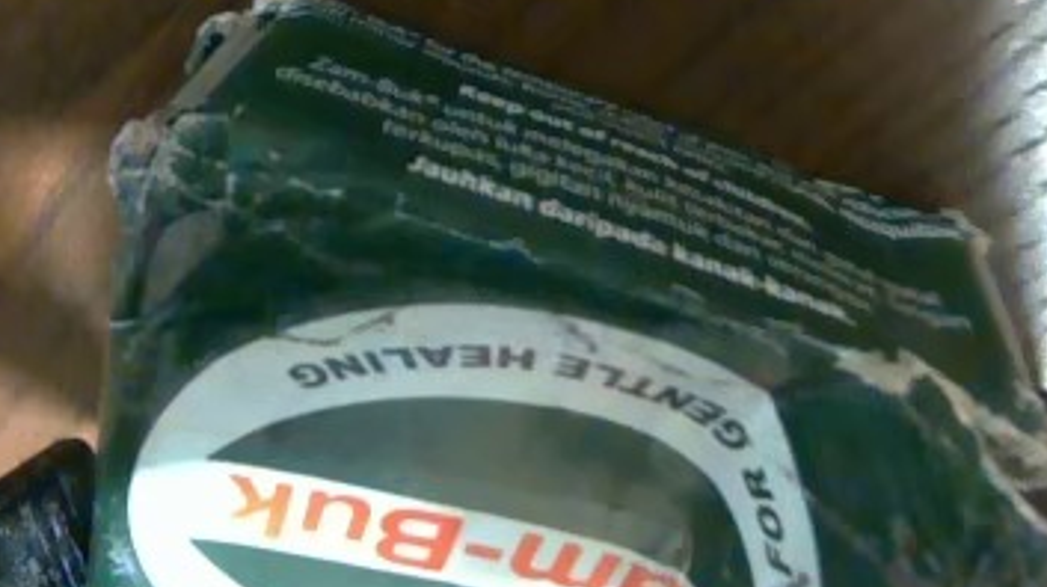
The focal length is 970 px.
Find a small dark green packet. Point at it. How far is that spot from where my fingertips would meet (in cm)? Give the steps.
Where the fingertips would meet: at (526, 506), depth: about 9.5 cm
Small dark green packet: at (573, 410), depth: about 6.3 cm
Ahead = object depth - fingertip depth = 6.3 - 9.5 = -3.2 cm
Right of the fingertips: about 0.3 cm
Down from the fingertips: about -1.8 cm
Distance = sqrt(ahead^2 + right^2 + down^2) = sqrt((-3.2)^2 + 0.3^2 + (-1.8)^2) = 3.7 cm
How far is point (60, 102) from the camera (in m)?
0.085
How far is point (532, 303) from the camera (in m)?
0.061
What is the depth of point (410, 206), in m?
0.061
